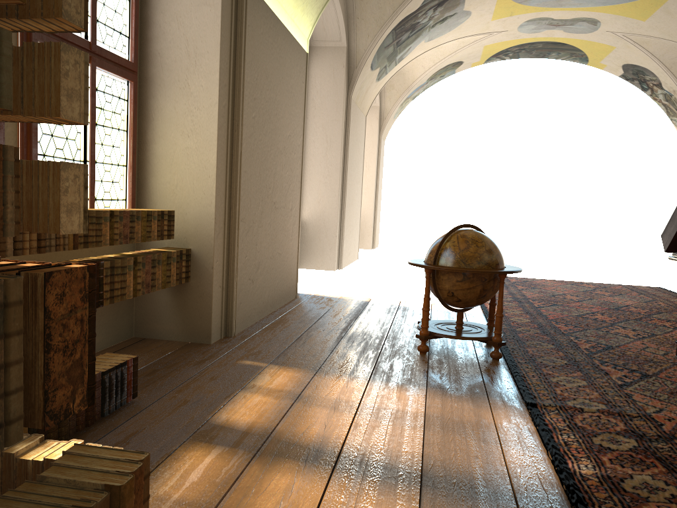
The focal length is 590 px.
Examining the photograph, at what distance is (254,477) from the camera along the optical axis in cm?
336

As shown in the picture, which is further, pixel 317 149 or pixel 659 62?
pixel 659 62

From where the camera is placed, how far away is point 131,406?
172 inches

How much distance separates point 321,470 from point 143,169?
4.14 m

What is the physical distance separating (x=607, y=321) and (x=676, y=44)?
13.1m

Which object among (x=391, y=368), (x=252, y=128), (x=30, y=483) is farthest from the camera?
(x=252, y=128)

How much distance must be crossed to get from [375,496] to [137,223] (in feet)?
10.5

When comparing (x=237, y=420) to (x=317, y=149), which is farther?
(x=317, y=149)

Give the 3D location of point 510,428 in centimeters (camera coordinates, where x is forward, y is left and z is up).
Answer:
(433, -127, -121)

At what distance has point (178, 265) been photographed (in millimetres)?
6021

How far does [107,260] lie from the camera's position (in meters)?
4.75

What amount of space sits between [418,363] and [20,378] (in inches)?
178

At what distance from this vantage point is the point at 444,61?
19982 mm

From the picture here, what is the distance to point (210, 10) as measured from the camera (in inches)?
238

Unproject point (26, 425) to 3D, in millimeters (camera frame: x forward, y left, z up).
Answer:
(2137, 1137, -583)

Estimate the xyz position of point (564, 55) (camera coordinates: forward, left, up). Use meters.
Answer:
(21.34, -8.24, 7.66)

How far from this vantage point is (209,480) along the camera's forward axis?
3.29 meters

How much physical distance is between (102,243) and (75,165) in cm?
260

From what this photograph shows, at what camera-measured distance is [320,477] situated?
3.40m

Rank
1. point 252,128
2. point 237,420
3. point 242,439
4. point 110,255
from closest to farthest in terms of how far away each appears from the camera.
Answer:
point 242,439 → point 237,420 → point 110,255 → point 252,128

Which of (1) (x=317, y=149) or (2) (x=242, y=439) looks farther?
(1) (x=317, y=149)

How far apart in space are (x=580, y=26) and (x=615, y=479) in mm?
17914

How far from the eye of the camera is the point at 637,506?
126 inches
